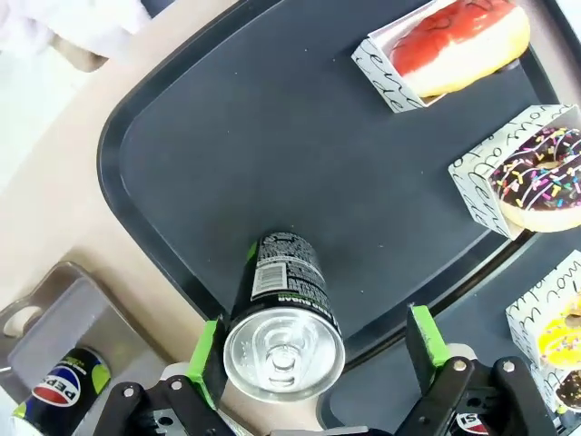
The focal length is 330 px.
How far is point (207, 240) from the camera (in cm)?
23.7
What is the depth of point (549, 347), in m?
0.21
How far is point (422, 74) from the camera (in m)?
0.15
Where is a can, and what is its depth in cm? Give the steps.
Position in the image: (283, 328)
Edge pixels: (228, 330), (329, 305)
Size in the image = √((329 − 228)² + (330 − 305)²) = 104 px
Actual size ≈ 4.2 cm
Distance from the camera = focal length × actual size ÷ size in the image = 330 × 4.2 ÷ 104 = 13.3 cm
